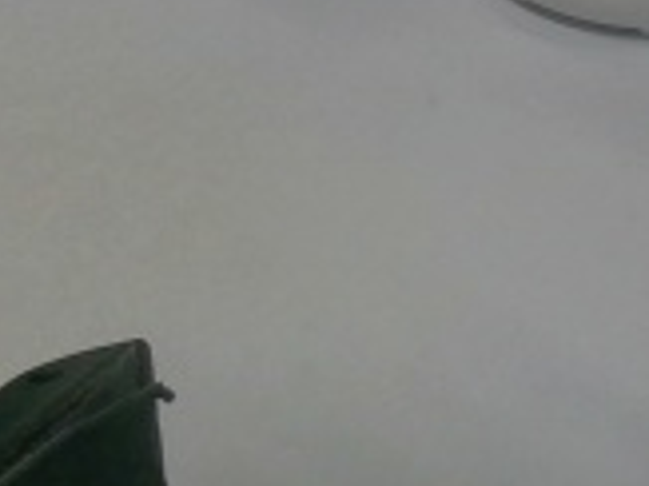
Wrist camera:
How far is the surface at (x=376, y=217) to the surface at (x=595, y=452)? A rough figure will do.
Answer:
83 mm
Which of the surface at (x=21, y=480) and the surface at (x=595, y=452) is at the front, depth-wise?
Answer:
the surface at (x=21, y=480)
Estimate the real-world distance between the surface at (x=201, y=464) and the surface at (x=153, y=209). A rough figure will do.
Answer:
77 mm
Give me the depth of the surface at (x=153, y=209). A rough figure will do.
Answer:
226 mm
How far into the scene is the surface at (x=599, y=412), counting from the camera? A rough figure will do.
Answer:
169 mm
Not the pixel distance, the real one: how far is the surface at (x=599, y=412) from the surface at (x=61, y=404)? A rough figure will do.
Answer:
122 mm
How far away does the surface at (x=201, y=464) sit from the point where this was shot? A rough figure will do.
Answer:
171 mm
